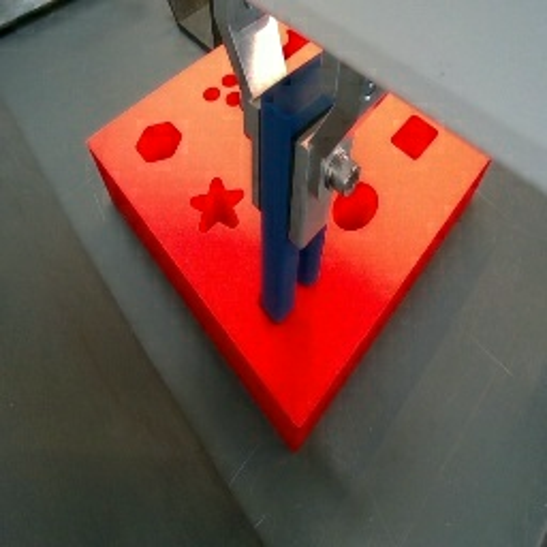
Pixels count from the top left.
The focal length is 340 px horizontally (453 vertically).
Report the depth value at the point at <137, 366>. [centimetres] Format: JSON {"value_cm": 21.8}
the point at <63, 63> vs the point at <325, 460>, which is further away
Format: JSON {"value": "point at <63, 63>"}
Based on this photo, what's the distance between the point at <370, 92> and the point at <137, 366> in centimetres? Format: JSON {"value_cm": 18.9}
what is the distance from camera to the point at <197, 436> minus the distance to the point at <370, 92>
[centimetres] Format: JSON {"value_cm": 12.1}
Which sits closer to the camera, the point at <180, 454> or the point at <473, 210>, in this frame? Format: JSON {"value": "point at <180, 454>"}
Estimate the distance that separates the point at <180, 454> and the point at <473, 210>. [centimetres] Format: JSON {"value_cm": 27.6}
